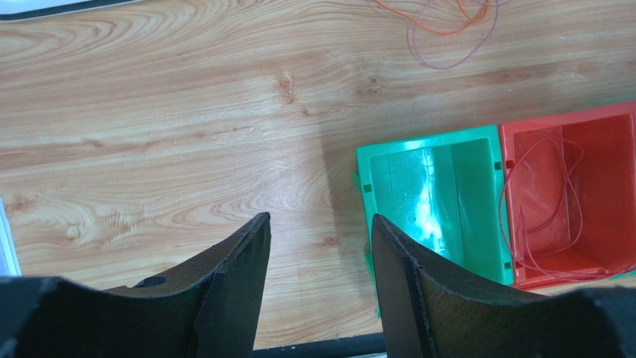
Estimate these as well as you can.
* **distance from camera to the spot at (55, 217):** 34.9 centimetres
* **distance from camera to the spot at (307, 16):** 32.9 centimetres
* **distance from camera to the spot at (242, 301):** 9.8 centimetres
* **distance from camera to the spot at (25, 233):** 35.1 centimetres
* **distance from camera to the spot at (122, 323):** 4.4 centimetres
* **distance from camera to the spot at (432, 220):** 35.5 centimetres
